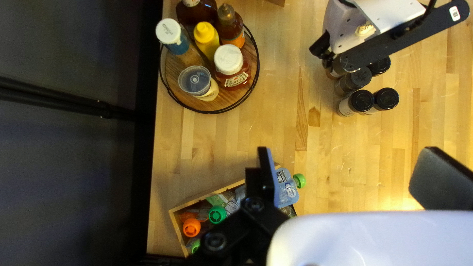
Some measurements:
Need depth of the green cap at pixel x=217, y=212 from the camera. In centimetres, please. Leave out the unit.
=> 48.5
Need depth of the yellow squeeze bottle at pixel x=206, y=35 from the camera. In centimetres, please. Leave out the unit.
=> 48.2
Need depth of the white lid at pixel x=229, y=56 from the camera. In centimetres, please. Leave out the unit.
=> 46.9
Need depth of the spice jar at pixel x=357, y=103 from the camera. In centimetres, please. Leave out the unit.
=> 51.7
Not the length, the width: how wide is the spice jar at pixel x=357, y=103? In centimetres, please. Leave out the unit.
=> 4.1
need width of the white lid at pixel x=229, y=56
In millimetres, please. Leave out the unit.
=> 52
